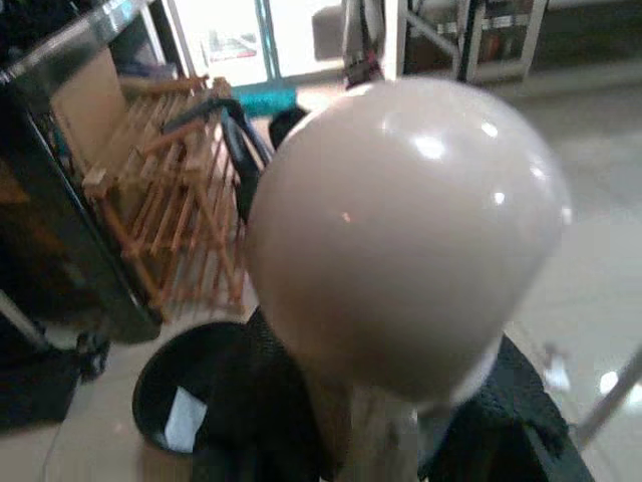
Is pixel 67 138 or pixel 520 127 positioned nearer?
pixel 520 127

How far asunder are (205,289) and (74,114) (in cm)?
50.6

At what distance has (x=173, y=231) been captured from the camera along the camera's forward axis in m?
0.96

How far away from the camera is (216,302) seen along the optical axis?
106.5cm

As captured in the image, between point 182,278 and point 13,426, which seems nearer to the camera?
point 13,426

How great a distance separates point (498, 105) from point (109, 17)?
1210 mm

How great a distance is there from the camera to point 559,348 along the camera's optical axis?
2.947 ft

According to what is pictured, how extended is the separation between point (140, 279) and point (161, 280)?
8.9 cm

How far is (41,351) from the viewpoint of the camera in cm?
90.1

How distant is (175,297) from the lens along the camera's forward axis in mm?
1062

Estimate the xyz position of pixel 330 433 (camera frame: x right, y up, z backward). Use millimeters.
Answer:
(1, -29, -60)

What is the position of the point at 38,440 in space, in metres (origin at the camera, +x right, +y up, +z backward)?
(-0.598, -0.422, -0.842)

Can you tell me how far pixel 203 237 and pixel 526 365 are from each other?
878mm

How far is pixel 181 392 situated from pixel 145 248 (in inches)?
12.73

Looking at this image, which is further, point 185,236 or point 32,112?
point 185,236

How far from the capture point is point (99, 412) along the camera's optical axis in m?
0.87

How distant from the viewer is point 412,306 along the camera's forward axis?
0.05 meters

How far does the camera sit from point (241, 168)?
98.2cm

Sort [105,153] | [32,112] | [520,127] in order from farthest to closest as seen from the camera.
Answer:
[105,153]
[32,112]
[520,127]

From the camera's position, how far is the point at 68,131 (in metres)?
0.78

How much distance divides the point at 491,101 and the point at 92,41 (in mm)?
1093

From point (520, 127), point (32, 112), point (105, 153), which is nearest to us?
point (520, 127)

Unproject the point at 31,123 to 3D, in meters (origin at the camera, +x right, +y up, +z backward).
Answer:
(-0.486, 0.192, -0.667)
